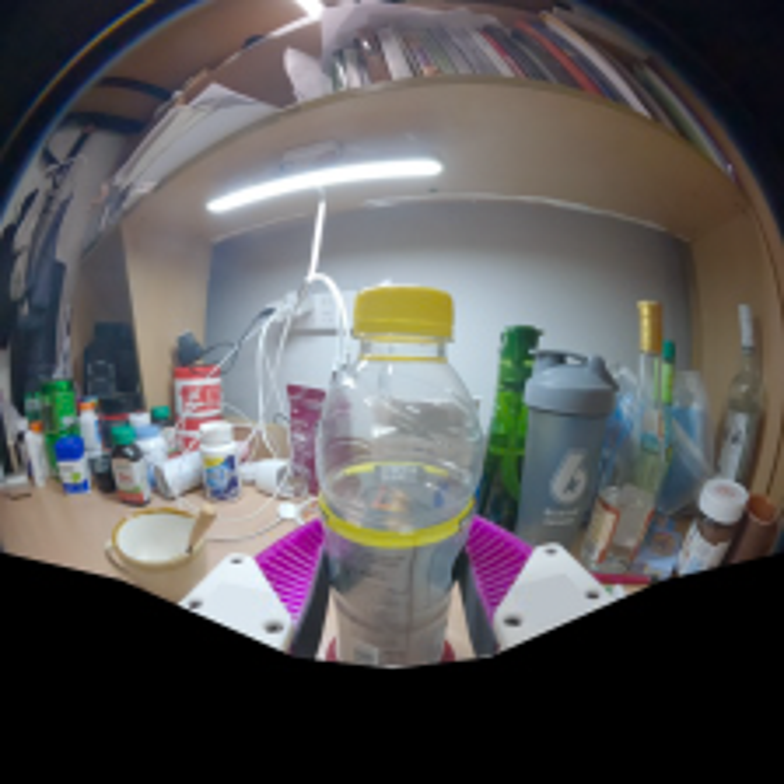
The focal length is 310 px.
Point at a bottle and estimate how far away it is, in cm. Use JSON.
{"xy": [397, 474], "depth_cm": 8.2}
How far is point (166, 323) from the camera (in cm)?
46.7
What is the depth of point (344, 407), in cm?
8.9
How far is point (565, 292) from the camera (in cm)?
49.6
